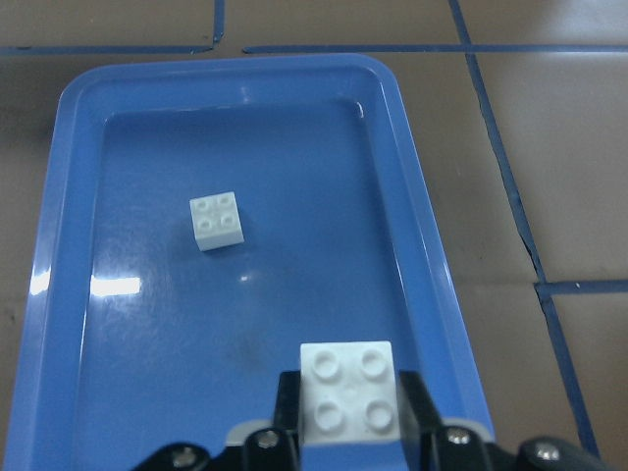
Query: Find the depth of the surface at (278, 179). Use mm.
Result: 362 mm
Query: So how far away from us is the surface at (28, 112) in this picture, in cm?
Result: 38.4 cm
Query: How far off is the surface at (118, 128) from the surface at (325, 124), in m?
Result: 0.172 m
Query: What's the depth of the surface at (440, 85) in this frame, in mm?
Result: 421 mm
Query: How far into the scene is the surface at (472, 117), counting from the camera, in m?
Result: 0.405 m
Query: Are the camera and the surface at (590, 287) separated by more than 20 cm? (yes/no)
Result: yes
